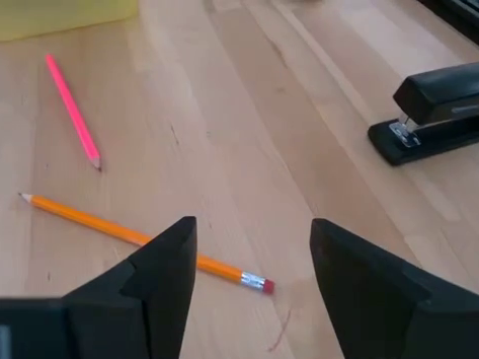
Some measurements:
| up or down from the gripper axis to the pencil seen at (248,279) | down |
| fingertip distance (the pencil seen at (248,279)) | 9.1 cm |
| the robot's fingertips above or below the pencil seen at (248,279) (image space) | above |
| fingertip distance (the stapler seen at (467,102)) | 19.0 cm |
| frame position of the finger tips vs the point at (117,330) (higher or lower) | higher |
